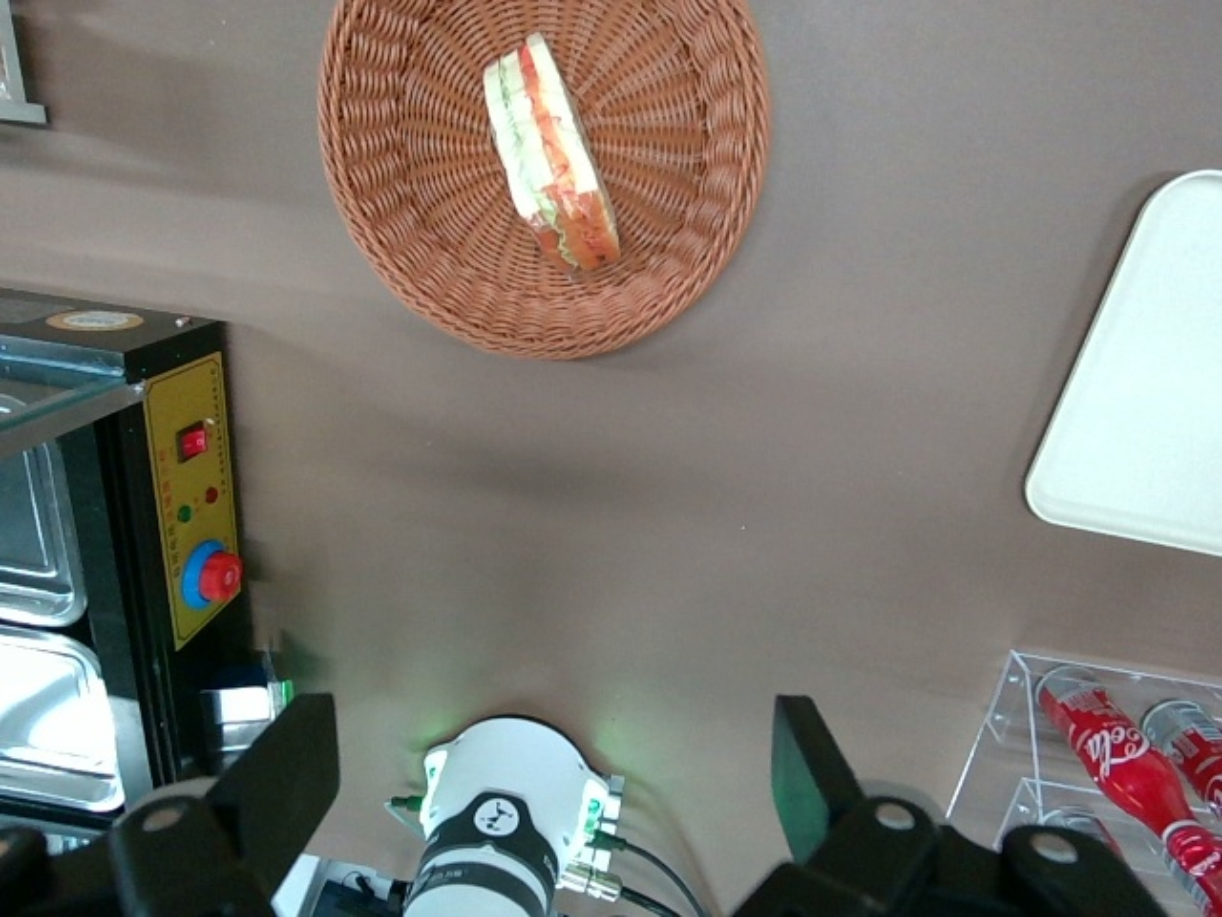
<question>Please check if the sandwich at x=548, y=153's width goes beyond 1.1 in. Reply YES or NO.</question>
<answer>YES</answer>
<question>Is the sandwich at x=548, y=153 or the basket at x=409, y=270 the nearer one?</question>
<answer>The sandwich</answer>
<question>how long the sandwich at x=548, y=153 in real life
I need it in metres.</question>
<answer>About 0.143 m</answer>
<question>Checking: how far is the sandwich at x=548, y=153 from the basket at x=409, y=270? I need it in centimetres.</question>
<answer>About 15.3 cm</answer>
